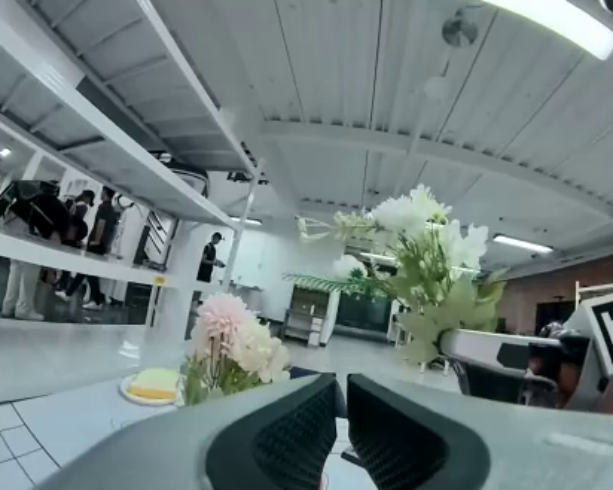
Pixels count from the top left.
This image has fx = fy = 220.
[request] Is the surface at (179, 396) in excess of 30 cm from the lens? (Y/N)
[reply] Y
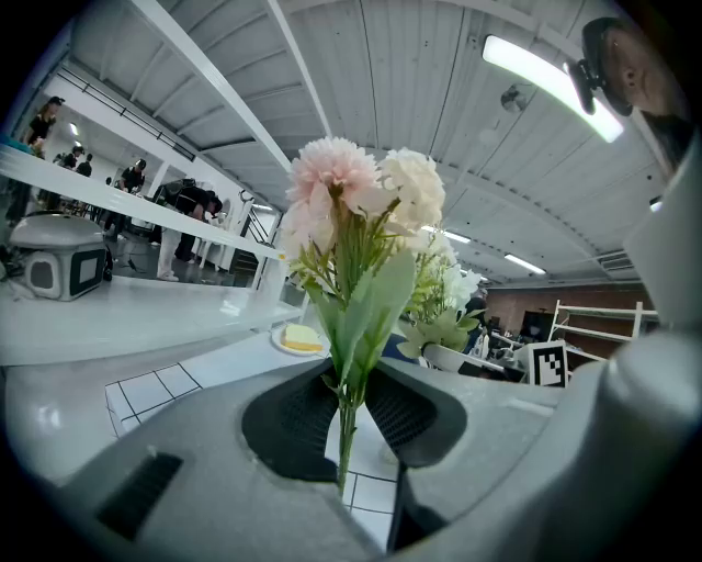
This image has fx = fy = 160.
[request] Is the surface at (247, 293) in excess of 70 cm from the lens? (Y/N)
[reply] Y
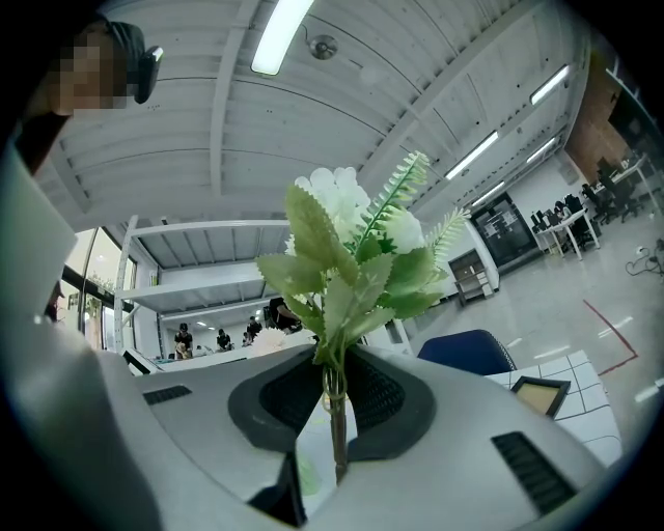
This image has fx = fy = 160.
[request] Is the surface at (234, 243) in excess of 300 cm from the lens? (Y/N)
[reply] N
